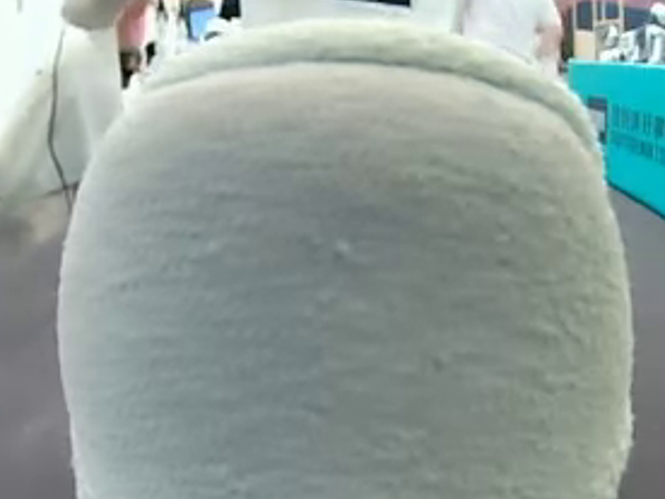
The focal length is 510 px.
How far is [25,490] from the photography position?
0.515ft

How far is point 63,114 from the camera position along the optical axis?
35.01 inches

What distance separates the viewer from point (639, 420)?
16.0cm

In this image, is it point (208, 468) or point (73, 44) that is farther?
point (73, 44)

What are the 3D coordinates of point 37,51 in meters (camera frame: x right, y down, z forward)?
(-0.585, -0.428, 0.845)

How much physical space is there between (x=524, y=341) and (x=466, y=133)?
20mm

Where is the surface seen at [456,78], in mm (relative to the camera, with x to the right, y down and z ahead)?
(12, -17, 47)

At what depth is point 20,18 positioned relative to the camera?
2.670 feet

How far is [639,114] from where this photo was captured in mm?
425

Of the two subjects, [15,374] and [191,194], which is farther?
[15,374]

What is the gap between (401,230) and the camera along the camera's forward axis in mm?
43

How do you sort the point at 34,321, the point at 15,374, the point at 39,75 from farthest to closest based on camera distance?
the point at 39,75 > the point at 34,321 > the point at 15,374

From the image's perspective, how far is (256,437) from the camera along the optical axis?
0.043m

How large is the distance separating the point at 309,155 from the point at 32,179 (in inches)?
40.33

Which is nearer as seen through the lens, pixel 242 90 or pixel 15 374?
pixel 242 90

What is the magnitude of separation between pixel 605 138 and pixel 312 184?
568mm

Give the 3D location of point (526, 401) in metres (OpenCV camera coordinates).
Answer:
(0.018, 0.013, 0.042)

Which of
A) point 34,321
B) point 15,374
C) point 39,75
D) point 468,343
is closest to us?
point 468,343

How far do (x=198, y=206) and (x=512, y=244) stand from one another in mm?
28

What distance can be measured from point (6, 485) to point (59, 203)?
2.723 ft

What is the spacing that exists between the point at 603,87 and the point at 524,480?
1.903 feet

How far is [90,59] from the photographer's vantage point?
0.910 m

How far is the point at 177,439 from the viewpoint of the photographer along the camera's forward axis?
0.044m
